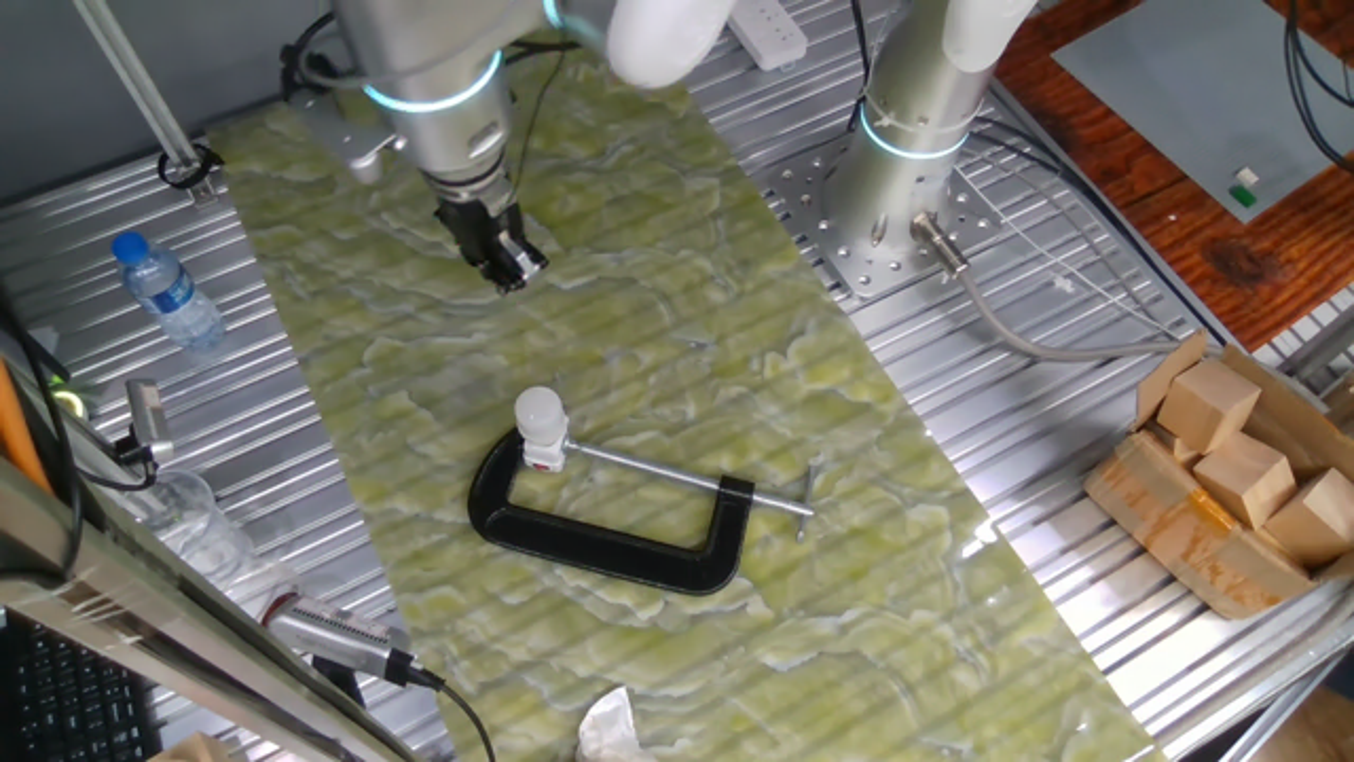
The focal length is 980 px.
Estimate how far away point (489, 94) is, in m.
0.700
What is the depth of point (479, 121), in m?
0.707
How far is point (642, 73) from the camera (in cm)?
62.6
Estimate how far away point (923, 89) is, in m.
1.000
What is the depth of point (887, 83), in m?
1.028
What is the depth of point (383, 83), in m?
0.659
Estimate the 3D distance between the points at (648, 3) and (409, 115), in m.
0.201
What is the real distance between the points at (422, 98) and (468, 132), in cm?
5.0
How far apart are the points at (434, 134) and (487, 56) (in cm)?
6.9
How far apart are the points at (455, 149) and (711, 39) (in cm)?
20.7
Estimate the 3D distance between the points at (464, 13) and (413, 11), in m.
0.035
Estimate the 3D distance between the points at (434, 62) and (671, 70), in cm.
15.5
